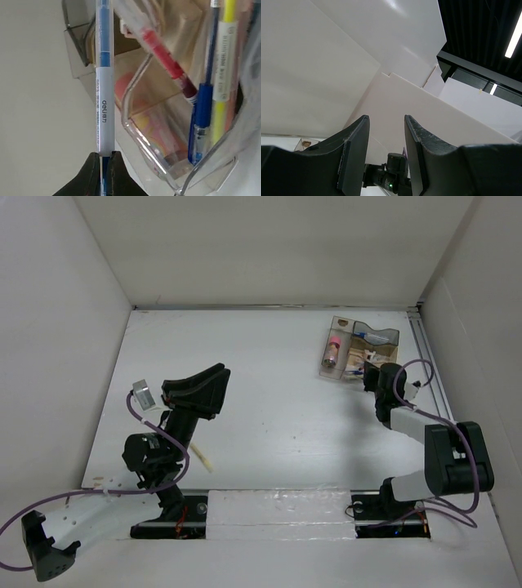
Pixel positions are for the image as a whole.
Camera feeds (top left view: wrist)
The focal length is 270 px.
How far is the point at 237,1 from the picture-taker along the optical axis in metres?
0.151

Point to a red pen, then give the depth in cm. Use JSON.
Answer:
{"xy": [161, 57], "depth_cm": 18.3}

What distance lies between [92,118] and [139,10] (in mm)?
440

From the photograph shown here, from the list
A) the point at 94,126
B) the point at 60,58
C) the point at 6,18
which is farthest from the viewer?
the point at 94,126

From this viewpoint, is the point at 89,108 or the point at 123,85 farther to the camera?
the point at 89,108

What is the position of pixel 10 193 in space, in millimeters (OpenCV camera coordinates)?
(-266, 211, 572)

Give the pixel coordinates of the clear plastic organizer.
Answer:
(220,157)

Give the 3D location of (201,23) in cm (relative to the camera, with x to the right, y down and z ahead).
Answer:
(5.1, -5.3, 20.3)

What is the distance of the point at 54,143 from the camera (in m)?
0.571

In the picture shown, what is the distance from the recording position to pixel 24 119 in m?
0.517

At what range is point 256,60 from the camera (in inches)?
6.52

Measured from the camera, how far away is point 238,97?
186 mm

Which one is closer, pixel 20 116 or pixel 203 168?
pixel 203 168

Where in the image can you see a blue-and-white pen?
[104,85]

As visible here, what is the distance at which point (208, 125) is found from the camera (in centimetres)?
19.0

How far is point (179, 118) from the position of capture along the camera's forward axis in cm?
26.2

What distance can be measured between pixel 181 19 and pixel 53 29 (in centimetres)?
32.7

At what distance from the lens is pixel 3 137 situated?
1.681ft

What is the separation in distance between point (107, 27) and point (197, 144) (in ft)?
0.362

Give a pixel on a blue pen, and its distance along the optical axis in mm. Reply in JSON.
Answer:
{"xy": [202, 102], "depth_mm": 186}

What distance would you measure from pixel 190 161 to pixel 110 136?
100 mm
